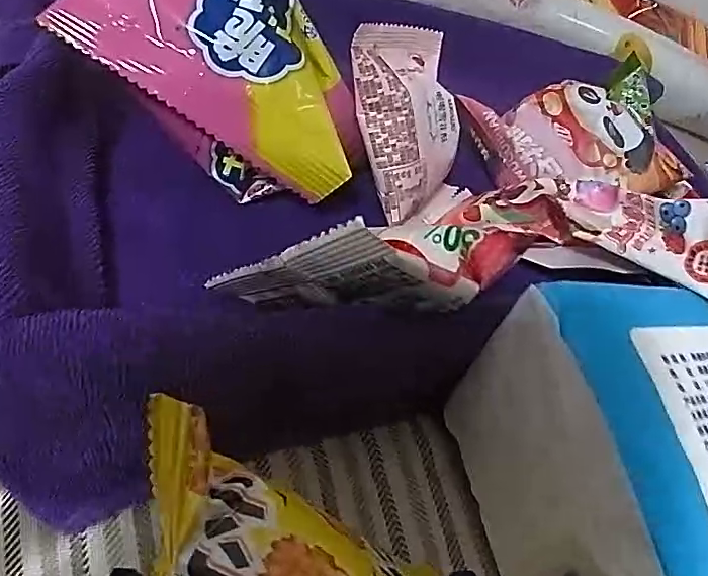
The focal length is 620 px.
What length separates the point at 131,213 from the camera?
18.6 centimetres

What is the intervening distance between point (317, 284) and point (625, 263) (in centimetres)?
10.4

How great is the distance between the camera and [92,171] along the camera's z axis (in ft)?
0.598

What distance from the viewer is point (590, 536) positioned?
121mm

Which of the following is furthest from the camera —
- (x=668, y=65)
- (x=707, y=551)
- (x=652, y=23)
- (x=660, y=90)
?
(x=652, y=23)

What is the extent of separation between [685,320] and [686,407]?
1.28 inches

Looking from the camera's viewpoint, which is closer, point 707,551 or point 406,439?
point 707,551

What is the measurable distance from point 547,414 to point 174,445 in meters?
0.083

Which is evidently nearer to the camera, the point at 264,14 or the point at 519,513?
the point at 519,513

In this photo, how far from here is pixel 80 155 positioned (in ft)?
0.587

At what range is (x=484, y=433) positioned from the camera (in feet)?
0.516

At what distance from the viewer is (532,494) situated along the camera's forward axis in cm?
13.9

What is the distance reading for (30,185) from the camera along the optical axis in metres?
0.145

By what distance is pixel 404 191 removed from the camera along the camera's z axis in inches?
8.22

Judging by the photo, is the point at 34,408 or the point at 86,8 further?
the point at 86,8

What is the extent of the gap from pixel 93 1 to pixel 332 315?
0.401 ft

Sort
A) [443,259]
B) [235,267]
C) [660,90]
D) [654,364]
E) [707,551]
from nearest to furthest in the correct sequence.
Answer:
1. [707,551]
2. [654,364]
3. [443,259]
4. [235,267]
5. [660,90]

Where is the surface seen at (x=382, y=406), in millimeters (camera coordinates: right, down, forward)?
(8, 31, 162)

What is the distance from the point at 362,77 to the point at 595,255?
93 millimetres

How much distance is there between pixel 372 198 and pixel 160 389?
0.122 m

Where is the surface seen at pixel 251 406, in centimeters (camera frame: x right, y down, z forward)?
(-2.3, 2.6, 13.5)

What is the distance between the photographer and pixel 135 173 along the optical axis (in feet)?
0.649

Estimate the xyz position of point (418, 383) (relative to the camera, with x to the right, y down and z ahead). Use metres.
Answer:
(0.017, 0.024, 0.160)
